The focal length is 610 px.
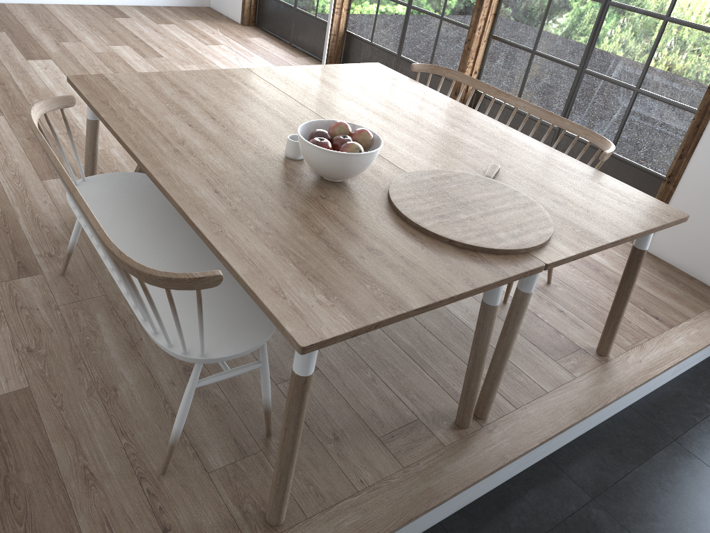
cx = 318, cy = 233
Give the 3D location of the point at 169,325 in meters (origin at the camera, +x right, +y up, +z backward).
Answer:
(-0.46, -0.28, -1.89)

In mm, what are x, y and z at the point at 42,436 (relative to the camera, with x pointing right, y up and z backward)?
(-912, -668, -2021)

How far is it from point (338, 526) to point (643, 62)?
10.9 feet

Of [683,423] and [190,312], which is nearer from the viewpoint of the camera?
[190,312]

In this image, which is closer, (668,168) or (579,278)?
(579,278)

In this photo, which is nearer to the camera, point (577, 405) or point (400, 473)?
point (400, 473)

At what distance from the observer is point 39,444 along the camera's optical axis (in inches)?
78.5

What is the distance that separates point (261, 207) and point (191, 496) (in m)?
0.93

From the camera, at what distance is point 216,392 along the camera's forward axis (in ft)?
7.53

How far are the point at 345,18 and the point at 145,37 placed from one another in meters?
2.08

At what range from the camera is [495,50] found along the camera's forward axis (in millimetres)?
4631

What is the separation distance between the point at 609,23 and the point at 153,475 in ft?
12.1

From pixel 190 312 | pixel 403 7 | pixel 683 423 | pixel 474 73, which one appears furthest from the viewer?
pixel 403 7

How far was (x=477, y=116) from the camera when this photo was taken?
3172mm

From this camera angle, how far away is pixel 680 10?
3531mm

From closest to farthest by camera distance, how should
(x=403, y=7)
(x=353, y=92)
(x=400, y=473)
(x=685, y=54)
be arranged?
1. (x=400, y=473)
2. (x=353, y=92)
3. (x=685, y=54)
4. (x=403, y=7)

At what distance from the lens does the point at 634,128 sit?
3872 millimetres

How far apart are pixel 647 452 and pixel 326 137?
1.86 m

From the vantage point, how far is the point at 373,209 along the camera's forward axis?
212 centimetres

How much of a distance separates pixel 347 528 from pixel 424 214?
1034mm

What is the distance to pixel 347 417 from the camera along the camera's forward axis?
2282 millimetres

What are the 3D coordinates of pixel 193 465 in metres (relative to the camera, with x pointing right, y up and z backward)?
(-0.41, -0.76, -2.01)

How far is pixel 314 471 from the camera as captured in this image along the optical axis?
206 cm
